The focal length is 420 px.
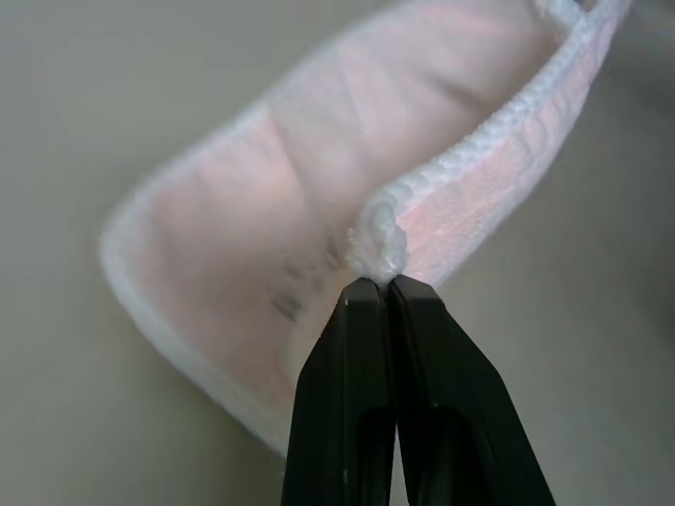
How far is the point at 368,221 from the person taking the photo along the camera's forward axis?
0.313 feet

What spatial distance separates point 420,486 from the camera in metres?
0.07

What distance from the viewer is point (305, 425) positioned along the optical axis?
0.06m

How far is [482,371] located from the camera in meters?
0.07

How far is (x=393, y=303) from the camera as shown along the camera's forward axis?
82 millimetres

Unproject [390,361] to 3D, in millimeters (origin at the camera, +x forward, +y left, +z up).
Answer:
(67, -8, -17)

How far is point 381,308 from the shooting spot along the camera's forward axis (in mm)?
77

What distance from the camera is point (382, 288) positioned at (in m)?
0.09

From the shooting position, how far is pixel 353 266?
93 millimetres

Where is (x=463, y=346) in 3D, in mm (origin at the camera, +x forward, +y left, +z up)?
(69, -21, -15)

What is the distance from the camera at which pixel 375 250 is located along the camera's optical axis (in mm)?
92
